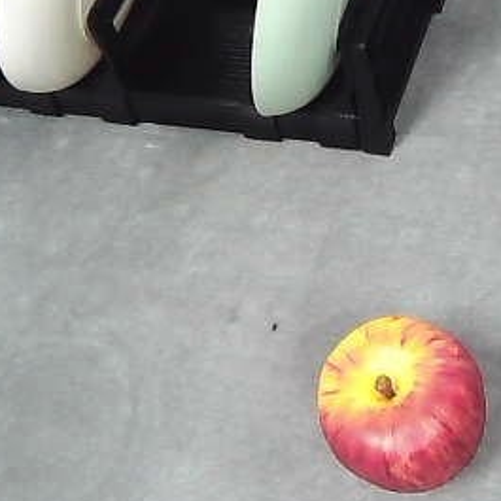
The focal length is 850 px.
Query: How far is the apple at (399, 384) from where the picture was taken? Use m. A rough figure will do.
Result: 0.35 m.
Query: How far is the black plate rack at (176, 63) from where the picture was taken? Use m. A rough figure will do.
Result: 0.54 m.
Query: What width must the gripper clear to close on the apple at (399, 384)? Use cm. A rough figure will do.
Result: 7 cm.
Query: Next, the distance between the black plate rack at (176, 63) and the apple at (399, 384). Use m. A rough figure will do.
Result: 0.30 m.
